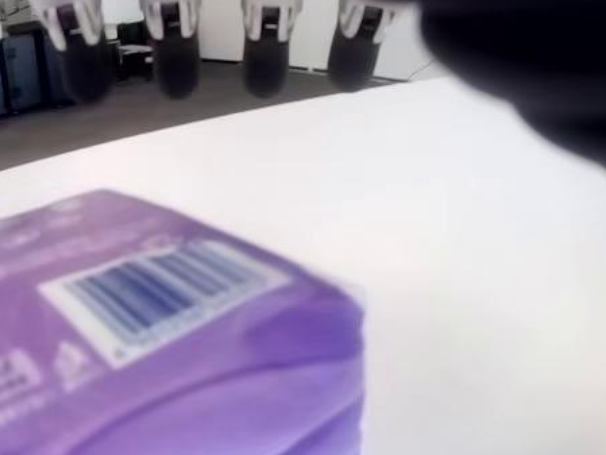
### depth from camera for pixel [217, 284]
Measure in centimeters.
8.6 centimeters

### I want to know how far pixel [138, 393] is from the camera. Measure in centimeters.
6.5 centimeters

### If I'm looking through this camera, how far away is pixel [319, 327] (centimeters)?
8.4 centimeters

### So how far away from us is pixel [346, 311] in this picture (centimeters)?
8.8 centimeters

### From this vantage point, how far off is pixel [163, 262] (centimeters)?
9.1 centimeters

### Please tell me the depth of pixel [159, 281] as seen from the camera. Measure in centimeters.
8.5 centimeters

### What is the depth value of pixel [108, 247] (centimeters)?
9.6 centimeters

